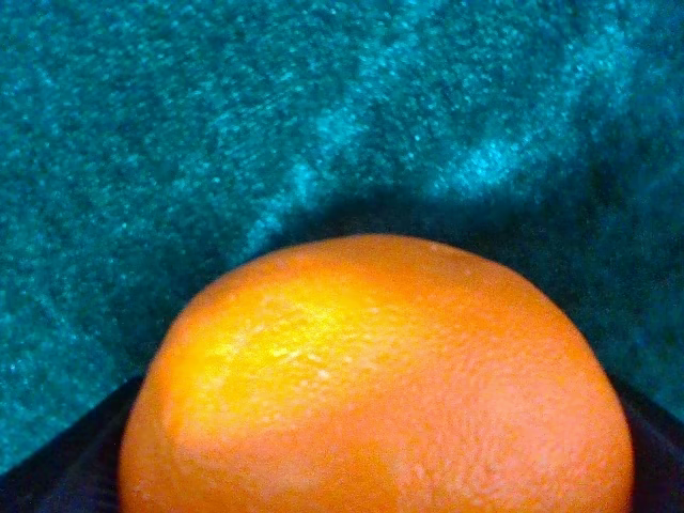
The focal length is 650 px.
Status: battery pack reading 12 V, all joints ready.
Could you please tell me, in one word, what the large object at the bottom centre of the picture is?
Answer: Orange
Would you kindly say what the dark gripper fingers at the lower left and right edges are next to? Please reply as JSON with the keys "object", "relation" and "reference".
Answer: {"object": "dark gripper fingers", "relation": "next to", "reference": "orange"}
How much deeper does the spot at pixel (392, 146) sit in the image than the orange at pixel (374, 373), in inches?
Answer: by 1.3 in
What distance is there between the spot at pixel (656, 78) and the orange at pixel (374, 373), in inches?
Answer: Close to 2.8 in.
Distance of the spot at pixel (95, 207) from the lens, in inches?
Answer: I'd estimate 4.5 in.
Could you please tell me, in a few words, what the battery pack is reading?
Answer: It reads 12 V.
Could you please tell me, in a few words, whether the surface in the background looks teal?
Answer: Yes, it looks teal.
